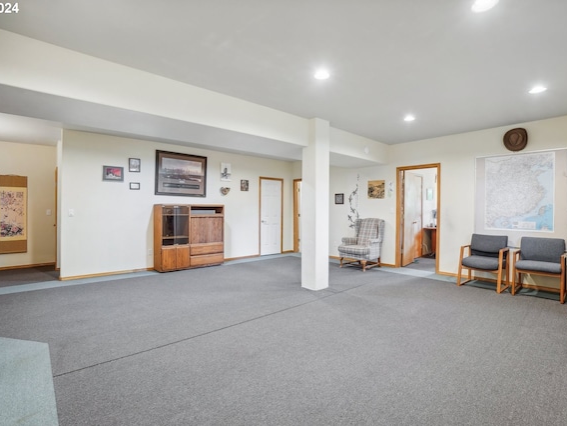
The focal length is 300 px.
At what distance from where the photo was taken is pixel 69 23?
246cm

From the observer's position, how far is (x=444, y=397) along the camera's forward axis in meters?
2.01

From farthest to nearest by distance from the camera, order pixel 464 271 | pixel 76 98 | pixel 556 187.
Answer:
pixel 464 271 → pixel 556 187 → pixel 76 98

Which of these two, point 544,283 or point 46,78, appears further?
point 544,283

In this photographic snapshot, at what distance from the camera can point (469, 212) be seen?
551 cm

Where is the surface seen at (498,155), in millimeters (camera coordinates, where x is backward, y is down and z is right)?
(-5144, -1016, 3815)

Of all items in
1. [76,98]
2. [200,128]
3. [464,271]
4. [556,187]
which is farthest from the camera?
[464,271]

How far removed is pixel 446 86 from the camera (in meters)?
3.48

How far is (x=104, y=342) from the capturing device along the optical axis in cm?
291

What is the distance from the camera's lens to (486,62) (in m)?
2.89

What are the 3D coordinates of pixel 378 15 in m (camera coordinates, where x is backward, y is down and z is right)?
(-2.22, -1.49, 0.72)

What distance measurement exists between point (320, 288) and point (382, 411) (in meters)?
2.86

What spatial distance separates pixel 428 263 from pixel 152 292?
602 cm

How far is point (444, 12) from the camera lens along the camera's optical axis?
2159 mm

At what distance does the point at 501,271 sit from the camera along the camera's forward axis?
4.62m

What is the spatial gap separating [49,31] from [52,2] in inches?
19.0

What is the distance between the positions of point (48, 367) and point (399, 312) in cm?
356

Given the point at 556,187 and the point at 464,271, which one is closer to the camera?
the point at 556,187

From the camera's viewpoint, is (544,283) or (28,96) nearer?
(28,96)

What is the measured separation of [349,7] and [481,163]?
14.9 ft

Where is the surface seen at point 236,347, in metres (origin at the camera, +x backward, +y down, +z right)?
(-2.78, 1.25, -0.44)

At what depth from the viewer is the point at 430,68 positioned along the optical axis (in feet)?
10.00

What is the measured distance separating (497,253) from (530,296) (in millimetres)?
860
